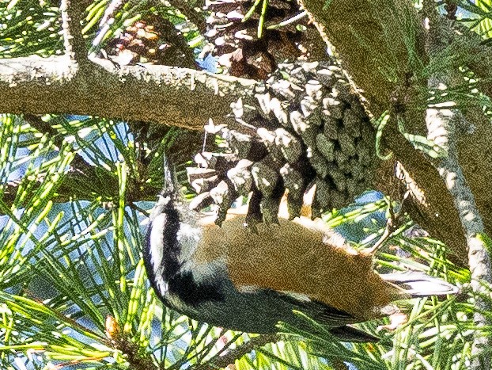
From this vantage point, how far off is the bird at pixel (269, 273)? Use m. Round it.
0.44 m
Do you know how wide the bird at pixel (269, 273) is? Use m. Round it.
0.04 m
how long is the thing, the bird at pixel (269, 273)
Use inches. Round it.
4 in
